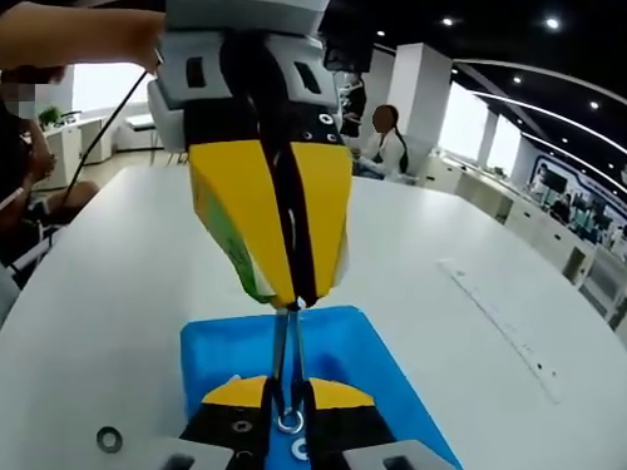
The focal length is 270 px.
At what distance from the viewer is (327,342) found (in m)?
0.186

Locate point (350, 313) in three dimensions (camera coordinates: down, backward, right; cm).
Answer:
(5.5, -18.0, 2.7)

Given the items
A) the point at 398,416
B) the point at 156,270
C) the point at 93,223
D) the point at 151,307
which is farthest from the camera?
the point at 93,223

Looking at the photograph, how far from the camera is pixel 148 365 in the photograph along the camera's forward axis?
0.491 feet

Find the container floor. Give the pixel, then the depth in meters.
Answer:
(227, 355), 0.155 meters

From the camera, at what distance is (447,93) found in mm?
3614

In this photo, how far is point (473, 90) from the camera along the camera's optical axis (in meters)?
4.219

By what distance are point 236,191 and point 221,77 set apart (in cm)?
5.2

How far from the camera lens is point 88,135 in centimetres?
253.3

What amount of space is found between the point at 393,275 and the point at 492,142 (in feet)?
20.559

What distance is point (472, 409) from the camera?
0.541 feet

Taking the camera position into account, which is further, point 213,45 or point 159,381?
point 159,381

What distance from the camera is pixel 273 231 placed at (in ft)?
0.223

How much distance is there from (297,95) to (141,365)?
0.199 meters

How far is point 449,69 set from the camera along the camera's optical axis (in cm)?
338.7

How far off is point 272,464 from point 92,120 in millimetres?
4150

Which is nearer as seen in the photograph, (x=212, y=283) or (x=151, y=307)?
(x=151, y=307)

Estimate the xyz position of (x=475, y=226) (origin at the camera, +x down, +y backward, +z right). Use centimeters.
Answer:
(-3.5, -65.8, 46.6)

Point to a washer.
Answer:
(289,424)
